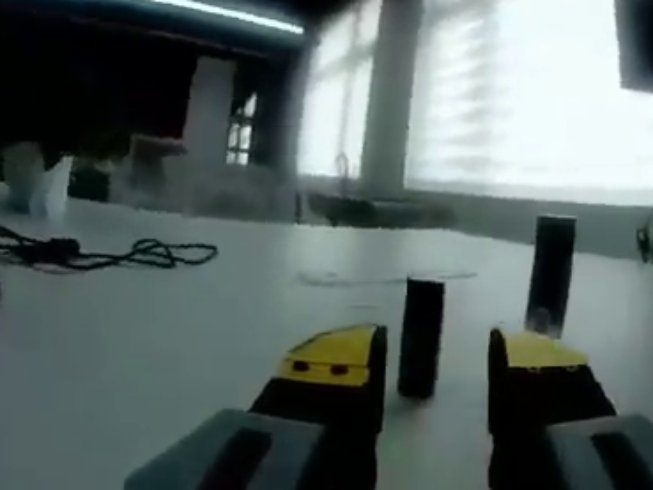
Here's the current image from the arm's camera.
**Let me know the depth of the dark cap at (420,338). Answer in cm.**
22.3 cm

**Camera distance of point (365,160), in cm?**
272.8 cm

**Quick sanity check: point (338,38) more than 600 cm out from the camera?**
no

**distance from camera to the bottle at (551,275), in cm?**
25.6 cm

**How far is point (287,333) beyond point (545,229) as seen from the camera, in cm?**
6.7 cm

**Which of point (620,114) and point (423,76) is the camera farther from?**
point (423,76)

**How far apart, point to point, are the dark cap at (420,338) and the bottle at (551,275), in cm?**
12.4 cm

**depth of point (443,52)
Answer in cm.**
195.1 cm

